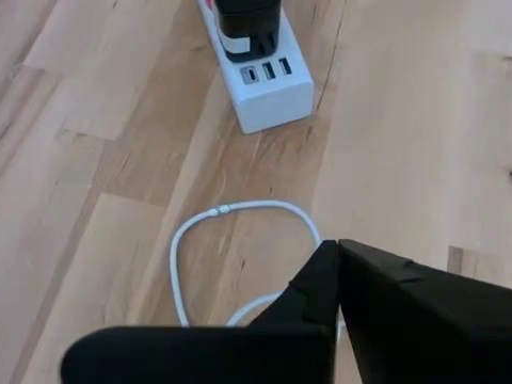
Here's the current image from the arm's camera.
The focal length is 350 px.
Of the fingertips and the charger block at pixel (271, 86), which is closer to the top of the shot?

the charger block at pixel (271, 86)

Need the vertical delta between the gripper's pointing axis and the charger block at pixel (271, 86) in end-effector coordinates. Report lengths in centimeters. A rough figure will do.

up by 4

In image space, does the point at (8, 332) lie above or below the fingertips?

below

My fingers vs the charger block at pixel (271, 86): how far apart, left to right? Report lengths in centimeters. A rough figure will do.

left by 3

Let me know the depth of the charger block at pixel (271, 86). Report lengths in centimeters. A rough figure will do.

20

